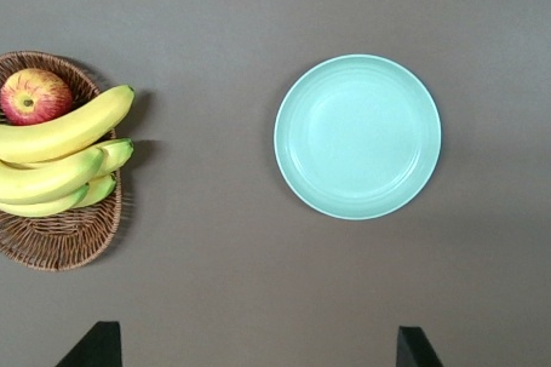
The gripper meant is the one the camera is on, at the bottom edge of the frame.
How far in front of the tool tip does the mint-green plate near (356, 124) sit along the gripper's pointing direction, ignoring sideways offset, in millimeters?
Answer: 424 millimeters
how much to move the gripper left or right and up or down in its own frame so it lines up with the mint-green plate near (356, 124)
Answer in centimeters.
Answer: right by 9.2 centimeters / up by 8.8 centimeters
